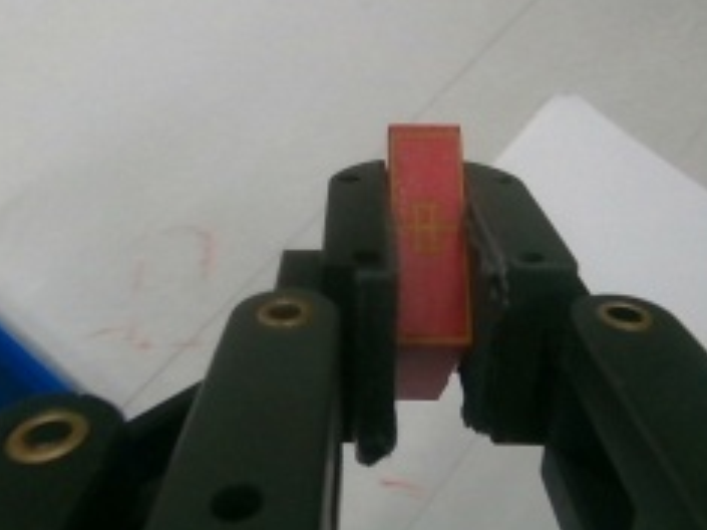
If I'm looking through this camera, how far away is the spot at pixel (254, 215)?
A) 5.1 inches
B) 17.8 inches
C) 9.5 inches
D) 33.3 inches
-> C
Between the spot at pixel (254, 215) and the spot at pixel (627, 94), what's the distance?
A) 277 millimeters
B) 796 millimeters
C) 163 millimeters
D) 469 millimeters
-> C
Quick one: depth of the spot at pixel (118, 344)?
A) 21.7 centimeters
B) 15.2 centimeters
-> A
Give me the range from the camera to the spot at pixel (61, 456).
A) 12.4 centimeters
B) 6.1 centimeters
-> B
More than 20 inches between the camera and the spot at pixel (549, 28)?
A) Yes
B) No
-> B
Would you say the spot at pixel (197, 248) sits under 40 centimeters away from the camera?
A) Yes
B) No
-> A
